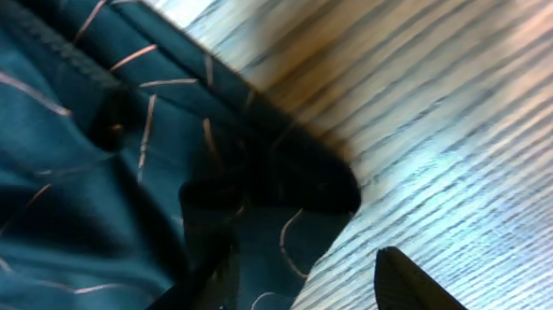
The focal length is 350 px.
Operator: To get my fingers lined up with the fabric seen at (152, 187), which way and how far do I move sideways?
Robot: 4.7 cm to the left, roughly.
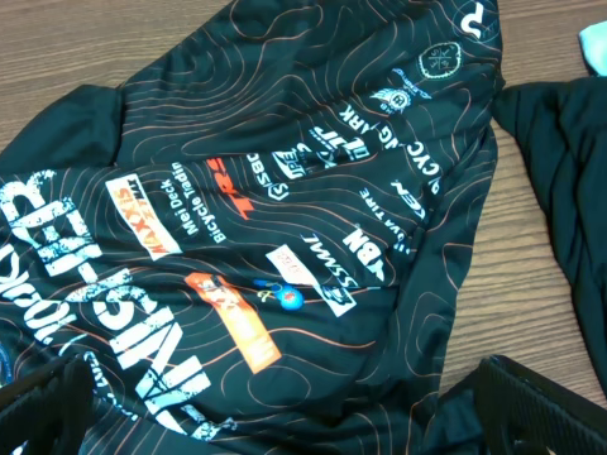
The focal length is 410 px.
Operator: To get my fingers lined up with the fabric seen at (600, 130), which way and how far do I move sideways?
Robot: 25.3 cm to the right, roughly.
